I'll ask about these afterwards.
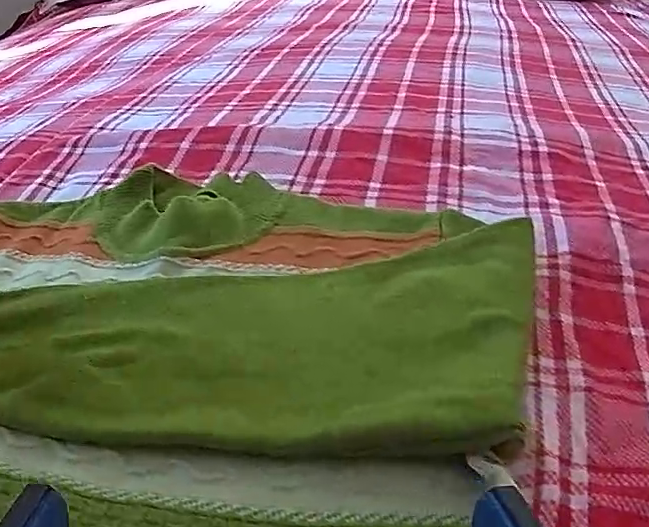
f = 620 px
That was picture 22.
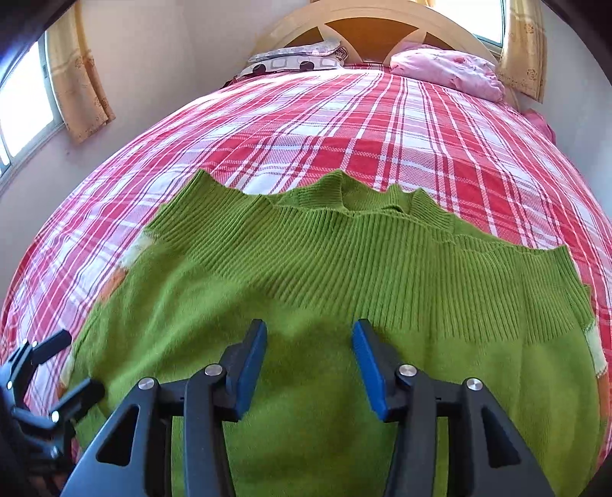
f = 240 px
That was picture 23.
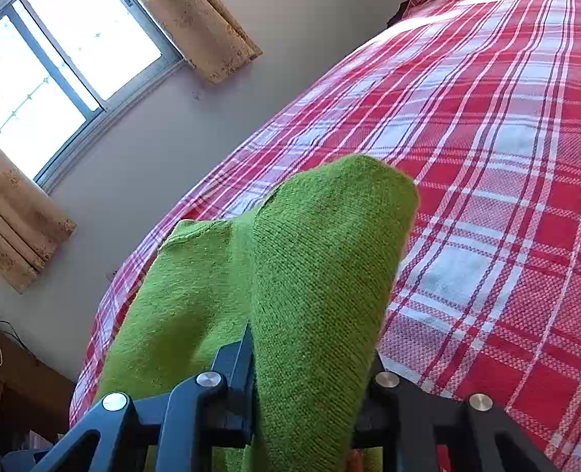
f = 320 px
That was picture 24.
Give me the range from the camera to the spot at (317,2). 1432 mm
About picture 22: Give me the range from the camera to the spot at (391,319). 284 mm
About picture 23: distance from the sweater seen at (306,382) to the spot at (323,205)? 132 mm
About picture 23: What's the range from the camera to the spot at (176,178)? 269 mm
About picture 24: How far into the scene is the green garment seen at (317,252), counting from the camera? 88 mm
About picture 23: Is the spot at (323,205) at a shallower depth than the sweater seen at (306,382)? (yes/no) no
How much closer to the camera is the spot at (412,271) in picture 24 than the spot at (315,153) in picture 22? 258 mm
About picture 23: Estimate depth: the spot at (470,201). 192 mm
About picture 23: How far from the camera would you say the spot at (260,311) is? 125 mm
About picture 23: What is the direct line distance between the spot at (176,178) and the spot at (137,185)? 98 mm
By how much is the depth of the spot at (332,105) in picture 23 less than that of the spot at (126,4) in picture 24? 644 mm
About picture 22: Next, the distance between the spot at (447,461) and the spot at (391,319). 85 mm
